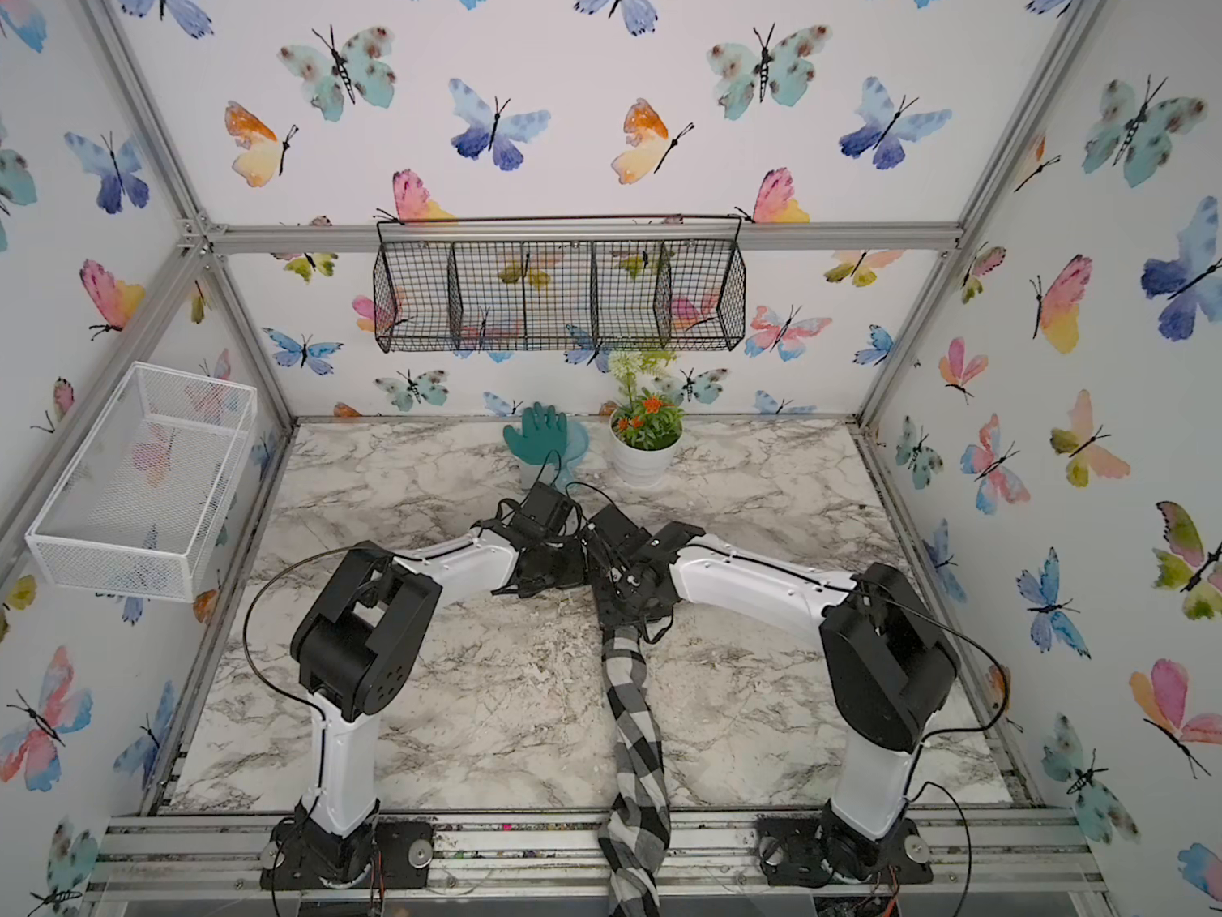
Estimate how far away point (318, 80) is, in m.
0.804
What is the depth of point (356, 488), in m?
1.130
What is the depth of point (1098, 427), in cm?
74.1
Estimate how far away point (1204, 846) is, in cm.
62.0
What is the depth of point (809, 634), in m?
0.525
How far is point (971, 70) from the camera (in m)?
0.798
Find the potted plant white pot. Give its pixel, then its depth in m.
(645, 434), 1.025 m
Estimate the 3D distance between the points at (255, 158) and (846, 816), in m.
1.120
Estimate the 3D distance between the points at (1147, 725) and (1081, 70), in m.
0.787
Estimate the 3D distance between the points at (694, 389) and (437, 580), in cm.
82.7
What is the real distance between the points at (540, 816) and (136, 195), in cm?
99.9
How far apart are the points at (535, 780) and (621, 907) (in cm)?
18.3
